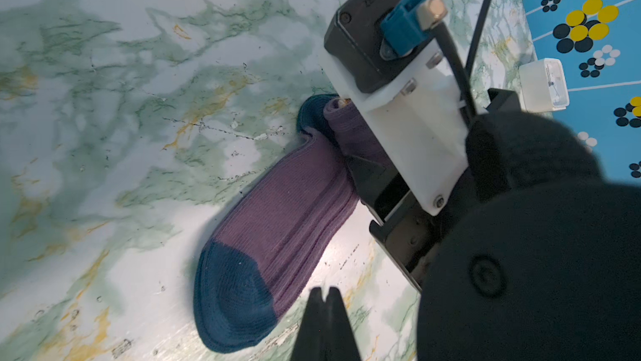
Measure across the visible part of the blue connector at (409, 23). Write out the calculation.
True span ~ 1.3 cm
Endpoints: (395, 6), (423, 41)
Apparent span = sqrt((423 - 395)**2 + (41 - 6)**2) = 45 px
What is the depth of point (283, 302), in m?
0.205
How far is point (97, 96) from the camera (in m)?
0.164
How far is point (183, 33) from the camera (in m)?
0.195
